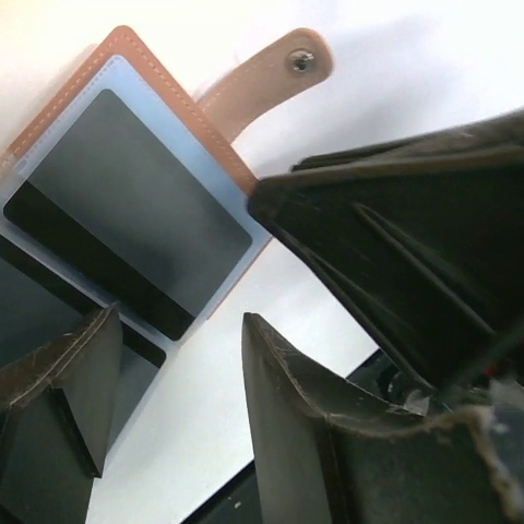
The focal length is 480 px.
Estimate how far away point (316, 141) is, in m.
0.230
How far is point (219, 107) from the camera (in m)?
0.195
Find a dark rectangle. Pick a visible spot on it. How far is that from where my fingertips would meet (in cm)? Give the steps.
Where the fingertips would meet: pixel (179, 320), depth ≈ 14.9 cm
Dark rectangle: pixel (111, 202), depth ≈ 17.6 cm
Ahead = object depth − fingertip depth = 17.6 − 14.9 = 2.7 cm
Right of the fingertips ≈ -2.6 cm
Down from the fingertips ≈ -4.1 cm
Straight-line distance = √(ahead² + right² + down²) = √(2.7² + (-2.6)² + (-4.1)²) = 5.6 cm
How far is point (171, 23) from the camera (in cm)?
17.8
